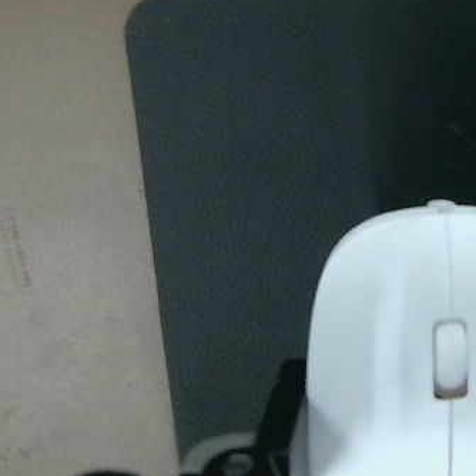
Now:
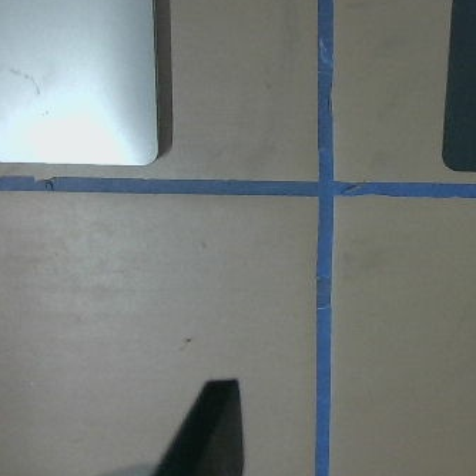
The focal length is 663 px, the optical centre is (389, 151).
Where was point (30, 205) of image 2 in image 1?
out of view
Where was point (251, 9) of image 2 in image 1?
out of view
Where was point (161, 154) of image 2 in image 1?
out of view
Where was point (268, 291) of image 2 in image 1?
out of view
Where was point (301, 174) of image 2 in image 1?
out of view
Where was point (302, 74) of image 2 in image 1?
out of view
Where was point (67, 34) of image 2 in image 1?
out of view
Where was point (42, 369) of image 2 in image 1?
out of view
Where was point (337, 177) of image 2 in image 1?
out of view
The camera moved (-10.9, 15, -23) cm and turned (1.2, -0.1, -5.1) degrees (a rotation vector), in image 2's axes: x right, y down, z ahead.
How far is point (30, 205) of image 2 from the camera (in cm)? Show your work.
Same point in image 1: out of view, so can't triangulate
Estimated depth ≈ 43.6 cm
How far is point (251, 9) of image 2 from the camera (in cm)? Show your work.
Same point in image 1: out of view, so can't triangulate
Estimated depth ≈ 41.5 cm
